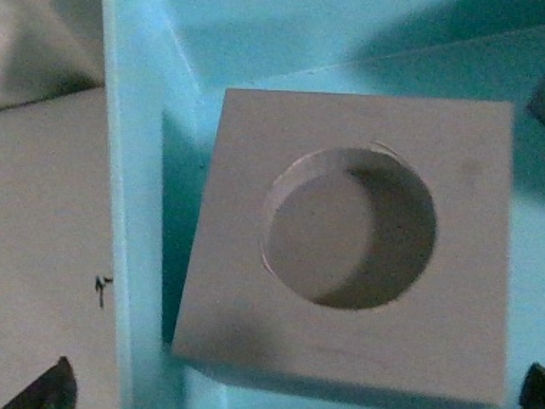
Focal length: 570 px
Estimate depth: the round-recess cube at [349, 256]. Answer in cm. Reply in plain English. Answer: The round-recess cube at [349, 256] has a depth from the camera of 17.2 centimeters.
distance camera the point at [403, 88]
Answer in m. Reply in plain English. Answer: The distance from the camera to the point at [403, 88] is 0.282 meters.
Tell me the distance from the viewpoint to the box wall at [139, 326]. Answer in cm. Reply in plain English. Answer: The camera sees the box wall at [139, 326] at a depth of 14.9 centimeters.
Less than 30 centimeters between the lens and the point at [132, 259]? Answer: Yep.
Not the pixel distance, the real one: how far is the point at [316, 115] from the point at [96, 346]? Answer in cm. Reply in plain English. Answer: Measured in 3D, the distance from the point at [316, 115] to the point at [96, 346] is 14.4 centimeters.
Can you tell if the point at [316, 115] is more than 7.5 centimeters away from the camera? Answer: Yep.
